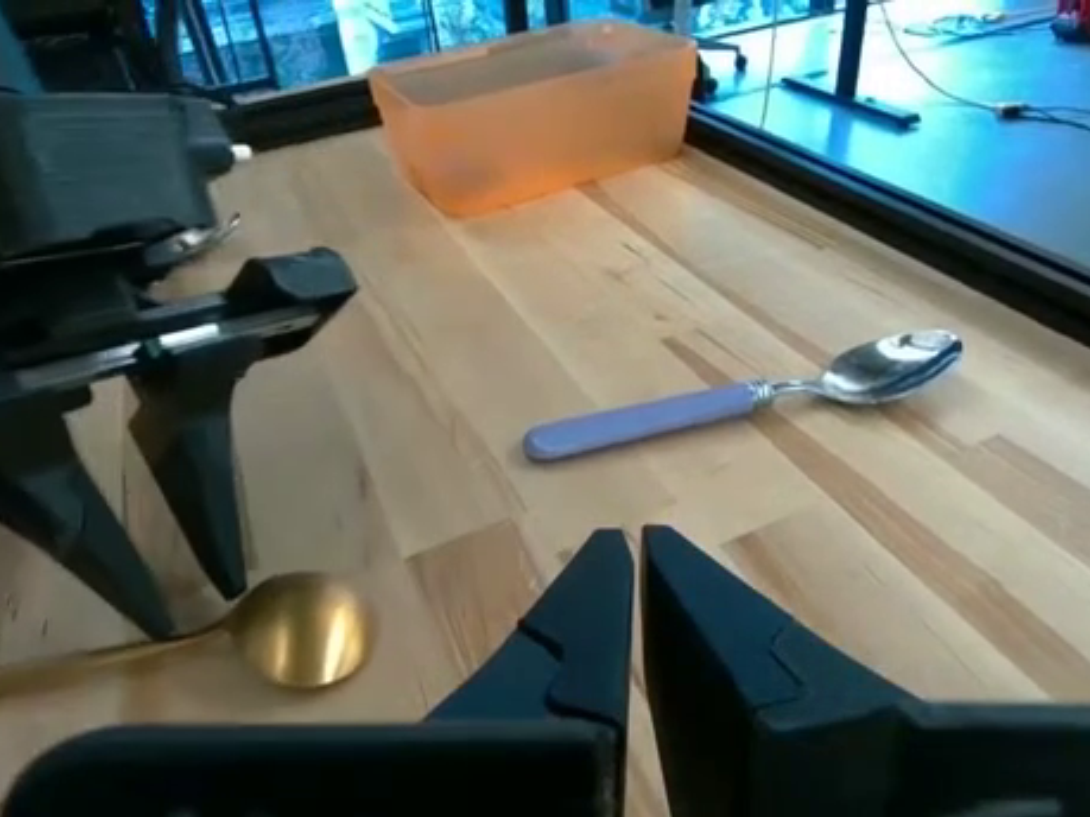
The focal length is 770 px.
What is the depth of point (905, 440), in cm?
27.5
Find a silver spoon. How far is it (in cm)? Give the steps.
Location: (884, 369)
Edge pixels: (531, 459), (962, 350)
Size in pixels = √((962 − 531)² + (459 − 350)²) = 445 px
Actual size ≈ 16.4 cm
Distance = focal length × actual size / size in pixels = 770 × 16.4 / 445 = 28.4 cm
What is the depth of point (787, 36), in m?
3.571
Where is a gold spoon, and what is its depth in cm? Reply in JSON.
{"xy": [298, 625], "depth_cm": 21.7}
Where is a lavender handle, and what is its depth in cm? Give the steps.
Location: (568, 438)
Edge pixels: (526, 447), (755, 394)
Size in pixels = √((755 − 526)² + (447 − 394)²) = 235 px
Actual size ≈ 8.8 cm
Distance = focal length × actual size / size in pixels = 770 × 8.8 / 235 = 28.8 cm
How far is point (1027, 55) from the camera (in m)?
3.365
